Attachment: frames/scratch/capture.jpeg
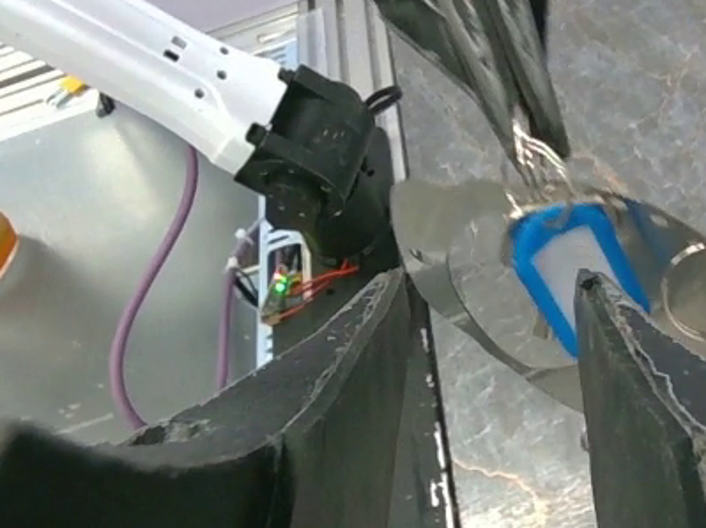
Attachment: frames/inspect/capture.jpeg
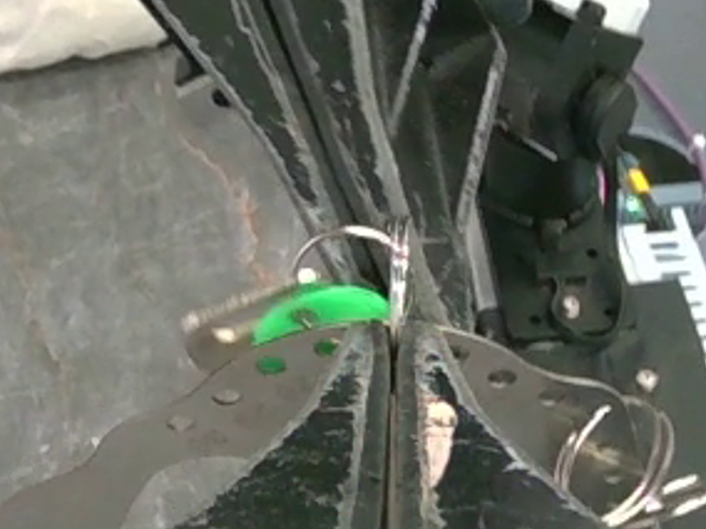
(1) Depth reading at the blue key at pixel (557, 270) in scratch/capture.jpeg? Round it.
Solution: about 15 cm
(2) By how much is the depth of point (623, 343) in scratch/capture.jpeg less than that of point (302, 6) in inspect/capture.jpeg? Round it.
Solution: 6 cm
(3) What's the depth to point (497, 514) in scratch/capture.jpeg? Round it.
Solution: about 46 cm
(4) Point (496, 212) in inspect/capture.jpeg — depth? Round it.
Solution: about 59 cm
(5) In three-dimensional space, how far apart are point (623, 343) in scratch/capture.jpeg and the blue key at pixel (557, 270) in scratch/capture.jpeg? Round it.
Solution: about 5 cm
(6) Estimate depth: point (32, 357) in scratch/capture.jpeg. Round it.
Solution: about 67 cm
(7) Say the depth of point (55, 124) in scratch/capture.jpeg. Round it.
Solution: about 83 cm
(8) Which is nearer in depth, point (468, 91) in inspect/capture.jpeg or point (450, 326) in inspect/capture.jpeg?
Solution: point (450, 326) in inspect/capture.jpeg
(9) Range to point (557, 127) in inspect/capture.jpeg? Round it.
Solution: about 50 cm
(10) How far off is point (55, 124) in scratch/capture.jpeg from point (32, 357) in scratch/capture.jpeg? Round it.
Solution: about 27 cm
